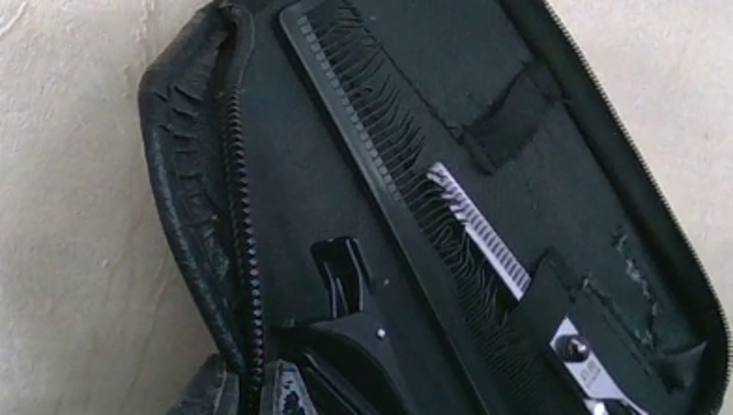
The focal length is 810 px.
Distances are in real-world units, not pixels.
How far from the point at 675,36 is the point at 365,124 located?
0.17 metres

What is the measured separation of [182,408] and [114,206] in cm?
9.3

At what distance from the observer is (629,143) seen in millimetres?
267

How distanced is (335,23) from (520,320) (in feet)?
0.32

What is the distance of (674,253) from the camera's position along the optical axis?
0.27 m

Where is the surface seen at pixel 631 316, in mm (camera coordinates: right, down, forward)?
(82, 35, 258)

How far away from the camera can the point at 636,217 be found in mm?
267

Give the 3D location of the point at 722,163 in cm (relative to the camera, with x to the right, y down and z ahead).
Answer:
(13.9, -1.7, 33.0)

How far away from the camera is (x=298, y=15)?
218 millimetres

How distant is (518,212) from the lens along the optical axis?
24.3 centimetres

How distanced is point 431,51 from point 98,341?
127mm

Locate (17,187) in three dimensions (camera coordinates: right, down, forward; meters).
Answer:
(-0.081, -0.005, 0.180)

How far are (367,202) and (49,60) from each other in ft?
0.29

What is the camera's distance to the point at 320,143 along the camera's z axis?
21.5 centimetres

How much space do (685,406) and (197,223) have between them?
18.8cm

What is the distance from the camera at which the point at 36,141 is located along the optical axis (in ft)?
0.60

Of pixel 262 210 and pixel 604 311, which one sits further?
pixel 604 311

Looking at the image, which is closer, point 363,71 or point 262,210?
point 262,210

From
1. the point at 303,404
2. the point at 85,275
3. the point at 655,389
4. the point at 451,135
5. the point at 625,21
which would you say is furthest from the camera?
the point at 625,21

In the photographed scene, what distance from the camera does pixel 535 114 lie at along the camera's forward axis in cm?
25.6

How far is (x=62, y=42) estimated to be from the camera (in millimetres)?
192

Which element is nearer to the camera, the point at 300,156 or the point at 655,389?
the point at 300,156

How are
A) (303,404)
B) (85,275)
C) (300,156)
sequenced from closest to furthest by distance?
(303,404)
(85,275)
(300,156)
